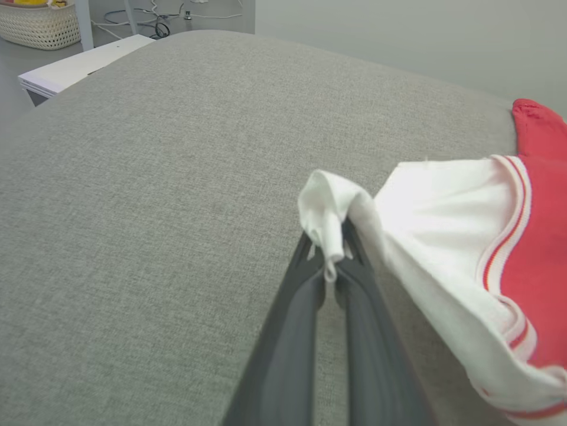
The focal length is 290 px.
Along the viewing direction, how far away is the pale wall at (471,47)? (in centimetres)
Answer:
Estimated at 52.0 centimetres.
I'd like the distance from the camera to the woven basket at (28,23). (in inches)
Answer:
Looks like 38.2 inches.
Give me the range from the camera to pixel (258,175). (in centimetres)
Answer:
About 20.9 centimetres from the camera.
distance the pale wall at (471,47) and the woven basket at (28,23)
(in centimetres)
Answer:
Somewhere around 132.3 centimetres.
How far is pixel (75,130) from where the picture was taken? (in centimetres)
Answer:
The camera is 23.6 centimetres from pixel (75,130).
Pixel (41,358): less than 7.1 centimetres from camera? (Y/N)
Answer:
N
